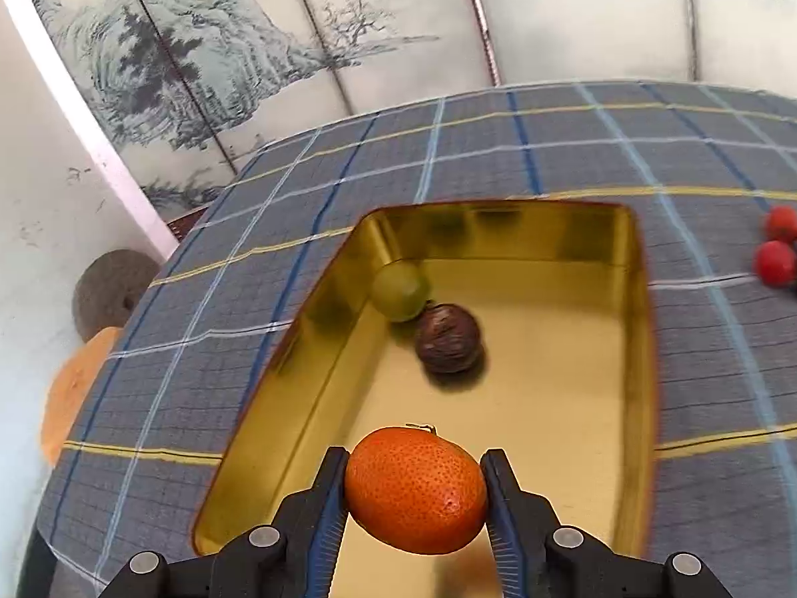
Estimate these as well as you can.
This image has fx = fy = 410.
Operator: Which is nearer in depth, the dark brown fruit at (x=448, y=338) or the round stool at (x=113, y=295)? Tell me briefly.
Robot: Going with the dark brown fruit.
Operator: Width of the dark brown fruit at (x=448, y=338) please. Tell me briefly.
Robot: About 0.035m.
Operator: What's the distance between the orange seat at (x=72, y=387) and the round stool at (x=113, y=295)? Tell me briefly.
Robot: The distance is about 0.783m.
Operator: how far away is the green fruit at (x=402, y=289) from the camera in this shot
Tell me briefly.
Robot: About 0.239m.
